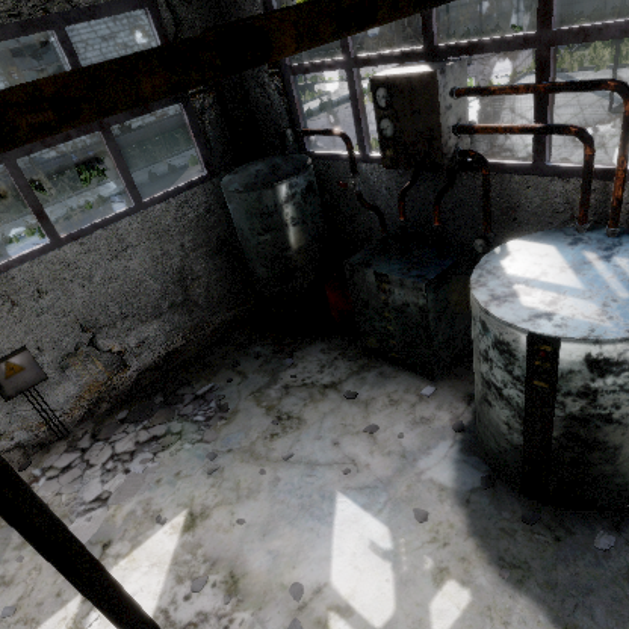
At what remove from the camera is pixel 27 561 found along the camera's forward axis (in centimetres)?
571

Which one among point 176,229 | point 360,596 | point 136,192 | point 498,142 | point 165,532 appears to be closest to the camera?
point 360,596

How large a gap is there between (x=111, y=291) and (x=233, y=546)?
441cm

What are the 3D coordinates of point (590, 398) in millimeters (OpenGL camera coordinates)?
(2263, -701, -3835)

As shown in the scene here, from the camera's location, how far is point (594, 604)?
3859 millimetres

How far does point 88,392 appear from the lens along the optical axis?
7771mm

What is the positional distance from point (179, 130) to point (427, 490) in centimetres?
2976

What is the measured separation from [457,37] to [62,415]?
38973mm

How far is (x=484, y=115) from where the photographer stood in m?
18.4

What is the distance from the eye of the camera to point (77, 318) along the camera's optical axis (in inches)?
292

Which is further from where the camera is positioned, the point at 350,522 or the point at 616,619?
the point at 350,522

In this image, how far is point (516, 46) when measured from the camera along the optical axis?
488 cm

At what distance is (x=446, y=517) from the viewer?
16.0 feet

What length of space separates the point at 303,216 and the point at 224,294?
7.77ft

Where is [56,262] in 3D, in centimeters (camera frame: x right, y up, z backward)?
(-362, 69, -706)

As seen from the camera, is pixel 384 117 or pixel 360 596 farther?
pixel 384 117

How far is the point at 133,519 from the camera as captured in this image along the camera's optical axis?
5.88 metres

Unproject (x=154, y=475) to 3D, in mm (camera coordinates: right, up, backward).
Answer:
(-2153, -2206, -6431)

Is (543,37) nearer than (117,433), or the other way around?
(543,37)

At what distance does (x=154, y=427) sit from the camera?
7214 millimetres

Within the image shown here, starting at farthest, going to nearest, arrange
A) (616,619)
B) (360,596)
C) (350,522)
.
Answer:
1. (350,522)
2. (360,596)
3. (616,619)

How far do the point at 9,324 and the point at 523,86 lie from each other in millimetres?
6913

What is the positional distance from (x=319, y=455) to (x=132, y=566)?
2493mm
